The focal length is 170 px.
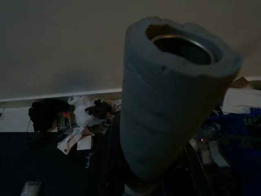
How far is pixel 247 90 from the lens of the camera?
611mm

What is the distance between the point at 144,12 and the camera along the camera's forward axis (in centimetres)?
39.0

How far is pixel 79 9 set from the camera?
388 mm

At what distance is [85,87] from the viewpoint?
0.699 m

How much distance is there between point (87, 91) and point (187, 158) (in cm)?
69.3

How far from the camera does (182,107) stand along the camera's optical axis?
5.1cm

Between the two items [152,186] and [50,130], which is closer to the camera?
[152,186]

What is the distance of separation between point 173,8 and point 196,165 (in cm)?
39.6

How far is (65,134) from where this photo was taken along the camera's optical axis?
2.440 feet

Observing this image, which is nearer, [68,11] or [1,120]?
[68,11]

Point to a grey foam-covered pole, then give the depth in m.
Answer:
(179, 93), 0.048 m

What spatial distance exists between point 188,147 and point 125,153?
0.028m

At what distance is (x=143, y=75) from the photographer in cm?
4.9

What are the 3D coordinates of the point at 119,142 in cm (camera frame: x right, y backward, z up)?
(-0.5, -6.7, -1.8)

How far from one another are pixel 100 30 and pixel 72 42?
9.6cm

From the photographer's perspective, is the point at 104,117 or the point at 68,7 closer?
the point at 68,7

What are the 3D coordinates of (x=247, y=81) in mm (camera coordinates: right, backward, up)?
(407, -589, 58)

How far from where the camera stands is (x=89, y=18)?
408 millimetres
